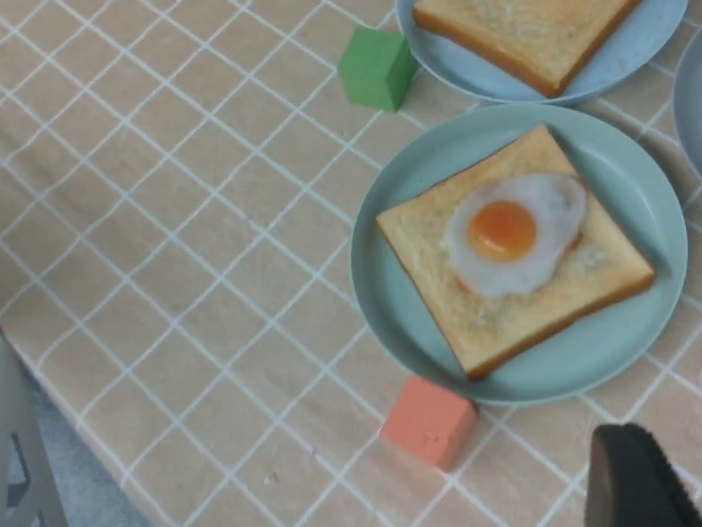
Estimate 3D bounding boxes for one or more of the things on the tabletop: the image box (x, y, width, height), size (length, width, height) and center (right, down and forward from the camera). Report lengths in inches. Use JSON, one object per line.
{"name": "light green plate", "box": [350, 105, 338, 299], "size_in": [7.2, 7.0, 0.6], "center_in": [3.6, -0.3, 16.3]}
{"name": "green block", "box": [337, 27, 81, 84], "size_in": [1.6, 1.6, 1.3], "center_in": [0.8, -4.7, 18.7]}

